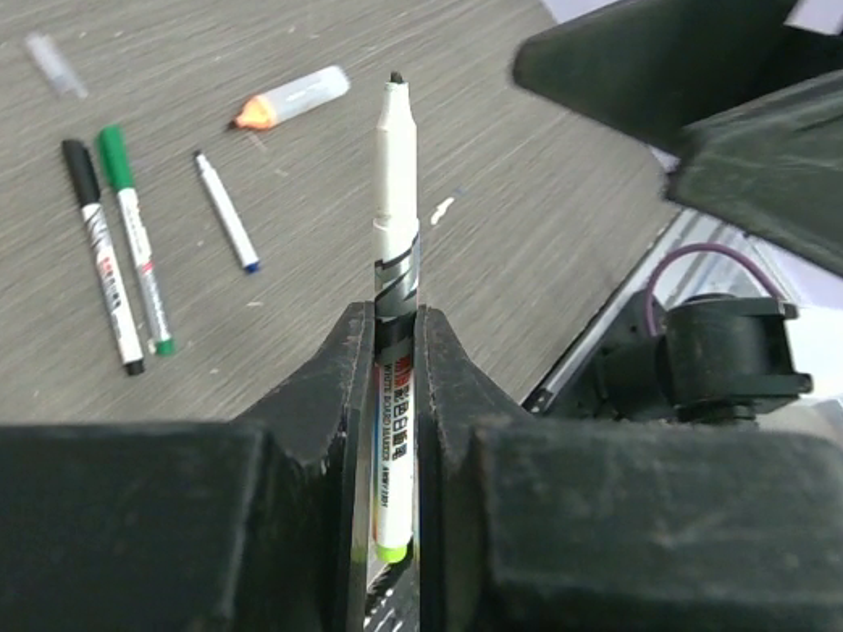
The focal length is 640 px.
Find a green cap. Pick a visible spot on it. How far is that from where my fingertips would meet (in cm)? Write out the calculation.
Where the fingertips would meet: pixel (388, 318), depth ~ 14.9 cm
Green cap: pixel (112, 139), depth ~ 37.6 cm
Forward = object depth - fingertip depth = 37.6 - 14.9 = 22.7 cm
Right of the fingertips ~ -16.8 cm
Down from the fingertips ~ -8.0 cm
Straight-line distance = sqrt(forward**2 + right**2 + down**2) = sqrt(22.7**2 + (-16.8)**2 + (-8.0)**2) = 29.4 cm
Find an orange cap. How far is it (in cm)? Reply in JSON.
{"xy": [259, 115], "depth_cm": 42.9}
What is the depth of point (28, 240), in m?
0.345
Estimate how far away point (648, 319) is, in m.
0.553
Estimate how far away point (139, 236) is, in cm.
36.6
